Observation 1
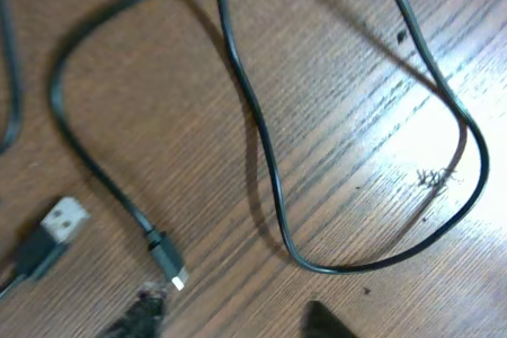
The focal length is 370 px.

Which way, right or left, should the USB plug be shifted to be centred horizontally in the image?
right
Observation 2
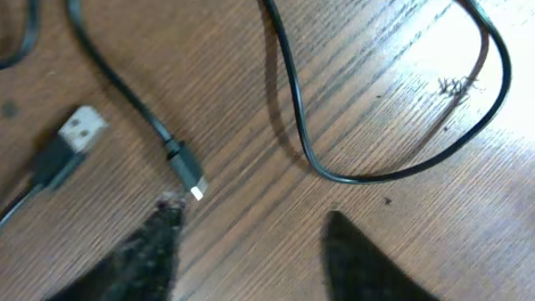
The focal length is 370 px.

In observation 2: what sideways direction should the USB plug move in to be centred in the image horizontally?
right
